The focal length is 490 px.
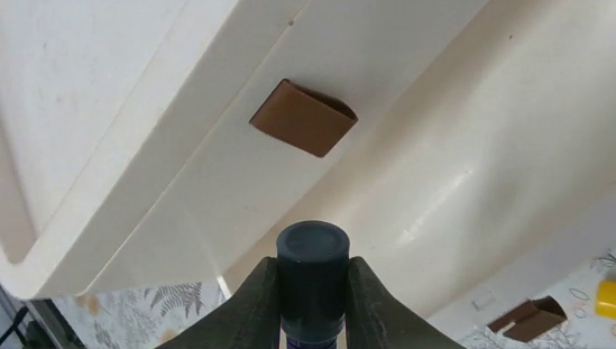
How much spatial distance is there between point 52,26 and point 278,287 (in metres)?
0.16

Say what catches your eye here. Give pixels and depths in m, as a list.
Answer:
- dark-capped tube (312, 257): 0.126 m
- open drawer (532, 122): 0.234 m

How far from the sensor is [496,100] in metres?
0.25

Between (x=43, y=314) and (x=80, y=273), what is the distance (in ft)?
2.13

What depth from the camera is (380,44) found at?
167 millimetres

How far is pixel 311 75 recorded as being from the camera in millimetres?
162

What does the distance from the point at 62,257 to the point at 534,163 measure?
209 mm

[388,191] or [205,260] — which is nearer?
[205,260]

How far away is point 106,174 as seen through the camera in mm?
159

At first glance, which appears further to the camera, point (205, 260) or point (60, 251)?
point (205, 260)

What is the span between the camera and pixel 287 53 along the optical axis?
0.489ft

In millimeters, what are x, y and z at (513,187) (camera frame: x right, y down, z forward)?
(101, 7, 237)

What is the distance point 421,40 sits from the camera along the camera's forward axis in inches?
6.97

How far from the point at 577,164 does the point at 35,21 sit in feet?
0.83

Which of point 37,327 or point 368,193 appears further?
point 37,327

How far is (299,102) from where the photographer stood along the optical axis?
163 millimetres

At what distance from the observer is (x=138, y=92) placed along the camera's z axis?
14.9cm

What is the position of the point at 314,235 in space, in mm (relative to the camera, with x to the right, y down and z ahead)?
(2, 17, 135)
